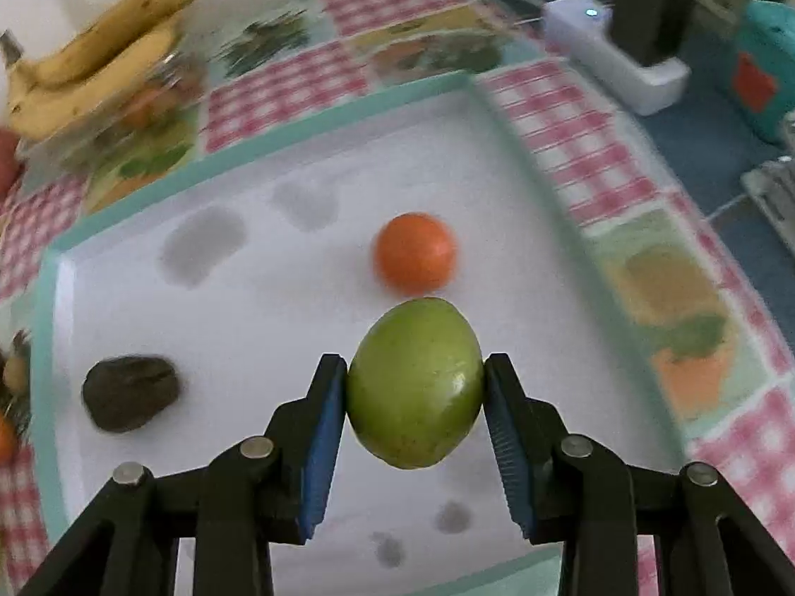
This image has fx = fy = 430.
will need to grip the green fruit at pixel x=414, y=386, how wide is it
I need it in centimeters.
I'd put it at 4 centimeters.
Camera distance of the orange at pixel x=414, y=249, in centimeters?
18 centimeters, roughly.
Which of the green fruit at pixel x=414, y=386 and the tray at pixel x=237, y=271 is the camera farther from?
Probably the tray.
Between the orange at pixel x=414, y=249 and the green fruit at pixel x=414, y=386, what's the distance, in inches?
The distance is about 3 inches.
